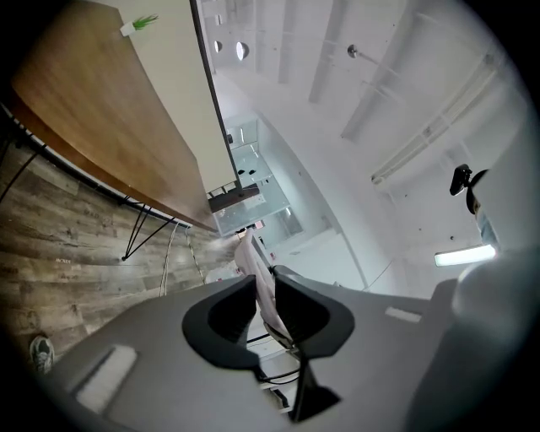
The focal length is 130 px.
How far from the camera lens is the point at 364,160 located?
2.197 meters

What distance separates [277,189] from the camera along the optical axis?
397.9 cm

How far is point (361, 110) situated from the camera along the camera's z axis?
1624mm

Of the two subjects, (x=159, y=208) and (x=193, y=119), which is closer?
(x=159, y=208)

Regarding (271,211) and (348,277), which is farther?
(271,211)

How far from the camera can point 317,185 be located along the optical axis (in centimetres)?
194.7

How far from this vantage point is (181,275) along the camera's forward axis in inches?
45.11

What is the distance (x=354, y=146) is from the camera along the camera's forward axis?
2.260 metres

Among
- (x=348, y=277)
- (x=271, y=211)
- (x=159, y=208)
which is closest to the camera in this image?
(x=159, y=208)

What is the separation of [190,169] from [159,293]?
1.003 m

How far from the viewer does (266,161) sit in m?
4.200

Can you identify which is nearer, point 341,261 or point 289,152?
point 341,261

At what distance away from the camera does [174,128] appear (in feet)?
1.667

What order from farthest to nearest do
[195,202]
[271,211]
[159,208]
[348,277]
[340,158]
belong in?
1. [271,211]
2. [340,158]
3. [348,277]
4. [195,202]
5. [159,208]

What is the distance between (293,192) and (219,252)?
267.9cm

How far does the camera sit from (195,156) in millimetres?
811

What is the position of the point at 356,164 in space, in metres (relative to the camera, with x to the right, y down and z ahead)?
(1.761, -0.982, 2.151)

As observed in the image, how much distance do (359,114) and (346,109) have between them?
1.438 ft

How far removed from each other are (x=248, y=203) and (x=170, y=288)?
312.6cm

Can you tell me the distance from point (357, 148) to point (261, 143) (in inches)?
117.35

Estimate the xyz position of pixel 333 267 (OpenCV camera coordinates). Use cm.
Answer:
(98.3, 81.0, 170.4)

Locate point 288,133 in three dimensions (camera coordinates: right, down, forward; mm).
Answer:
(399, -1604, 2277)

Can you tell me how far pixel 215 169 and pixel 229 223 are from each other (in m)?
2.778
